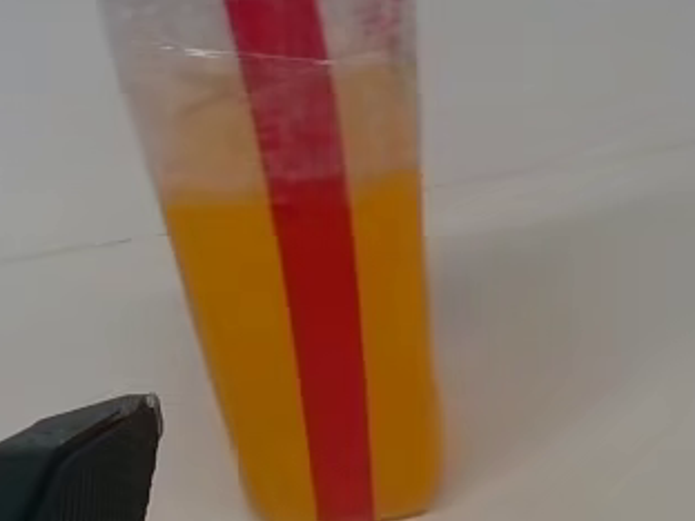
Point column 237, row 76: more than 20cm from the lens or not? no
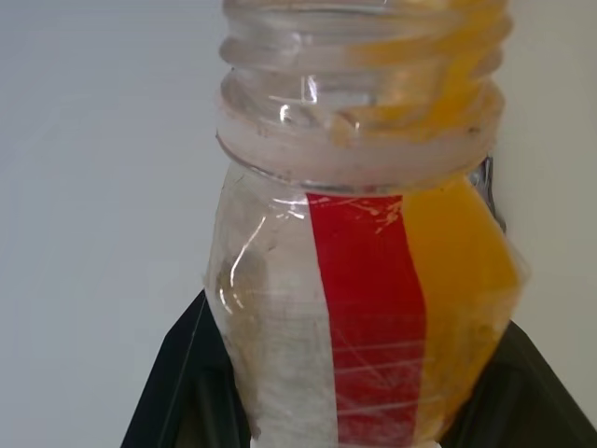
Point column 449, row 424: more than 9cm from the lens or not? no
